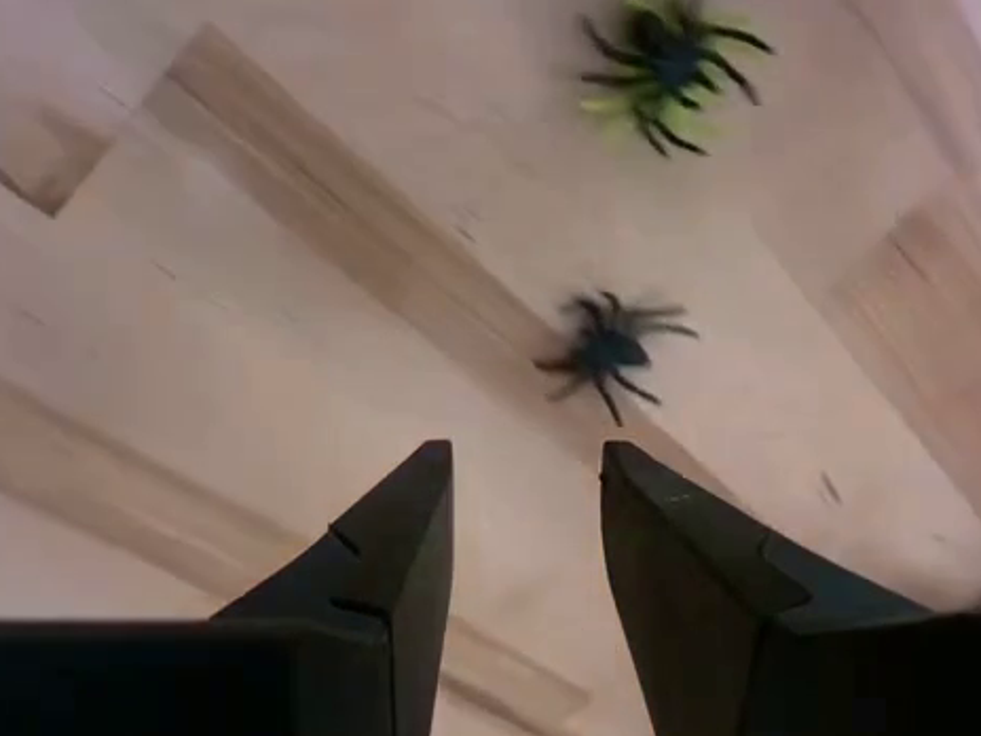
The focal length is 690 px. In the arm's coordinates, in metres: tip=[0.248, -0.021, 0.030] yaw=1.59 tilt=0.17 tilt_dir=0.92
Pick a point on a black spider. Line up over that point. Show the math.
Black spider: at (614, 350)
Spot straight below the gripper: (500, 360)
Error right in the image ≈ 0.025 m
Error up in the image ≈ 0.001 m
Image right, in the arm's axes = (cos(yaw), sin(yaw)) = (cos(1.59), sin(1.59)) = (-0.019, 1.000)
Image up, in the arm's axes = (-sin(yaw), cos(yaw)) = (-1.000, -0.019)
Move = error right × image right + error up × image up = 0.025 × (-0.019, 1.000) + 0.001 × (-1.000, -0.019) = (-0.001, 0.025) m
Target = tip + move = (0.248, -0.021) + (-0.001, 0.025) = (0.247, 0.004) m
Distance to move = √((-0.001)² + 0.025²) = 0.025 m
Already lined up (within 0.02 m)? 0.025 ≥ 0.02, so no
